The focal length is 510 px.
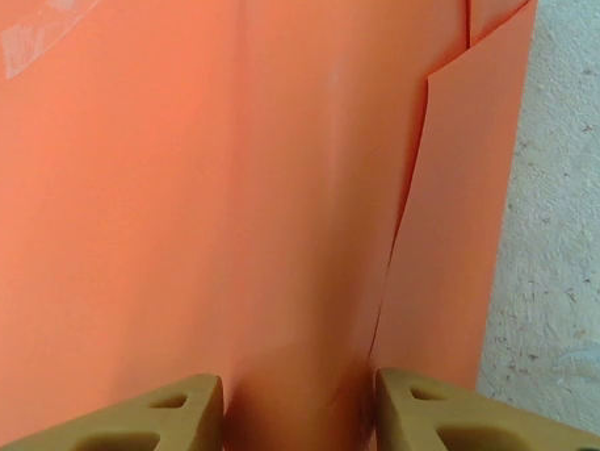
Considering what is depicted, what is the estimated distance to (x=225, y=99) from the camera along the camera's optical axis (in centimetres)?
10.8

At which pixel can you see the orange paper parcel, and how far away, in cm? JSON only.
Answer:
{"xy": [141, 196], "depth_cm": 12.2}

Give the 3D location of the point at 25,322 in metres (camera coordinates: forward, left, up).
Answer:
(0.144, 0.078, -0.027)

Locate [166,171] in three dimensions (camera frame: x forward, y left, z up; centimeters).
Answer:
(11.8, 3.1, 1.2)

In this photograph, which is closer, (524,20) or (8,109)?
(524,20)

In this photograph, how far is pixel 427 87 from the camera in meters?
0.09

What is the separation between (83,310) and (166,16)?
0.251ft

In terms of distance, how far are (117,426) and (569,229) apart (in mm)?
112

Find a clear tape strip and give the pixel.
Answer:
[75,4]

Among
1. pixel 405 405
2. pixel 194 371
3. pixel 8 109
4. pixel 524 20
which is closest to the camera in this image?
pixel 405 405

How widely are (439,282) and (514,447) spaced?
4.2cm

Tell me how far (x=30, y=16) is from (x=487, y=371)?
0.564 ft

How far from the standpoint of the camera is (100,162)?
0.432ft

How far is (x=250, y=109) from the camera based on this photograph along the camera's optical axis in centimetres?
9.1

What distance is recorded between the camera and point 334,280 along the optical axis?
8.3 cm

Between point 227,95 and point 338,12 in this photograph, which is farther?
point 227,95

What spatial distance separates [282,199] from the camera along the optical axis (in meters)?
0.09

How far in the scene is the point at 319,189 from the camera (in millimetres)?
82

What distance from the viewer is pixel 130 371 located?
0.12 metres
